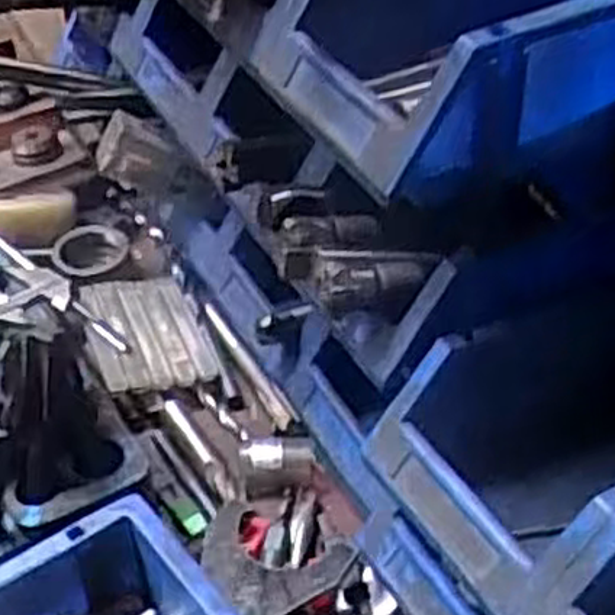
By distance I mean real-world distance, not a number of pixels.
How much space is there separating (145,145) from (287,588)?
0.277 meters

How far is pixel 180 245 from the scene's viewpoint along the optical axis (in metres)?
0.672

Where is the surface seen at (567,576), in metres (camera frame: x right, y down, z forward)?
(0.092, 0.095, 0.369)

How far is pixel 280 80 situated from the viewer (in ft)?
1.435

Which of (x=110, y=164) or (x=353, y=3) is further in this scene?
(x=110, y=164)

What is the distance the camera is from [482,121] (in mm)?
386

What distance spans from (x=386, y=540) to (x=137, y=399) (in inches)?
6.93

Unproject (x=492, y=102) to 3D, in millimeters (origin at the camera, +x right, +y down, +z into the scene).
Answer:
(66, -73, 382)

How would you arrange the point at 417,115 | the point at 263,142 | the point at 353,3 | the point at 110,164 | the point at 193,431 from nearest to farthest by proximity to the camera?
the point at 417,115, the point at 353,3, the point at 263,142, the point at 193,431, the point at 110,164

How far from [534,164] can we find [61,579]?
248 mm

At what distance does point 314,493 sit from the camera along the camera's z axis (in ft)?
1.770

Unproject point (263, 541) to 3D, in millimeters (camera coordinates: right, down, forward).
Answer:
(-21, 113, 506)

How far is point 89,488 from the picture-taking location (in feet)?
1.581

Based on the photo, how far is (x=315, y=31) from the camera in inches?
17.13

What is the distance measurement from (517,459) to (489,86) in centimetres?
16.9

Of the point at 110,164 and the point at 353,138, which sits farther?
the point at 110,164

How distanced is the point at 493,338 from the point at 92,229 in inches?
12.74

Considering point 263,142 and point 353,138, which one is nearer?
point 353,138

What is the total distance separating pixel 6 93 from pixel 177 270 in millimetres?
188

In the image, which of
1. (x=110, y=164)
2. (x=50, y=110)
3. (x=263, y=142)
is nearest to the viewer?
(x=263, y=142)

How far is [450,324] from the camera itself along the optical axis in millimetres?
434

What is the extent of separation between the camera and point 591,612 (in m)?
0.366

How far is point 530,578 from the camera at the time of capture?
38.0 centimetres
